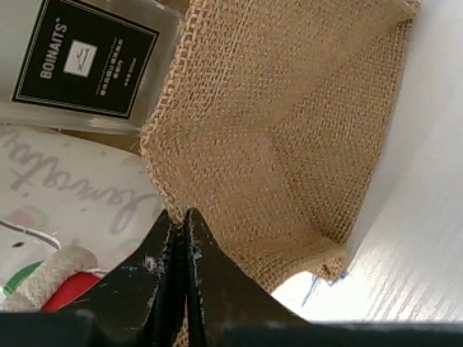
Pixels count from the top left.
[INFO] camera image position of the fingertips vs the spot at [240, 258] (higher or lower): Higher
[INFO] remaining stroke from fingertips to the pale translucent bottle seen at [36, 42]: 9 cm
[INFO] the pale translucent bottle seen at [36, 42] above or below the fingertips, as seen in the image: Above
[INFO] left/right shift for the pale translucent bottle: Left: 6 cm
